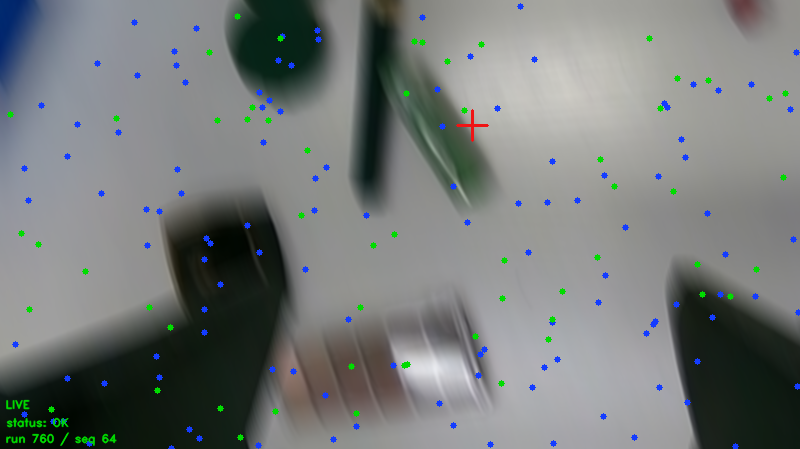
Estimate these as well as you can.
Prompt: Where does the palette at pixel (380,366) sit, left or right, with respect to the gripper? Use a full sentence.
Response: Relative to my fingers, the palette at pixel (380,366) is on my left.

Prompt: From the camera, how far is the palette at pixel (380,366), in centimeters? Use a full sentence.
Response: The camera is separated from the palette at pixel (380,366) by 35.9 cm.

